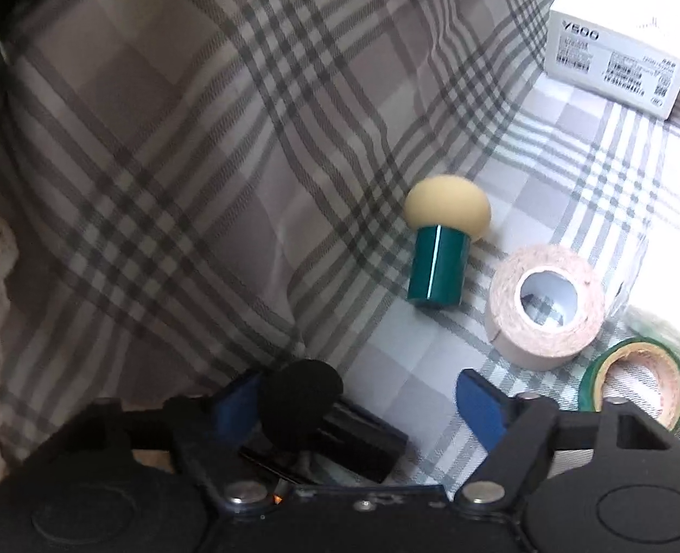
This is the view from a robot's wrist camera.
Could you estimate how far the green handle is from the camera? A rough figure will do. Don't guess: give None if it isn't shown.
161 mm
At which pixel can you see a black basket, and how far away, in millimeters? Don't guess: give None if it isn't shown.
None
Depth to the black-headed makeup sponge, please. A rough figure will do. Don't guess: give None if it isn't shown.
130 mm
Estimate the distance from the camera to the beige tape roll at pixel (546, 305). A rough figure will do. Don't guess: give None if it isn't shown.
162 mm
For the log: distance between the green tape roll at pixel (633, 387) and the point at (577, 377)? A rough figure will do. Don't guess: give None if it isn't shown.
28 mm
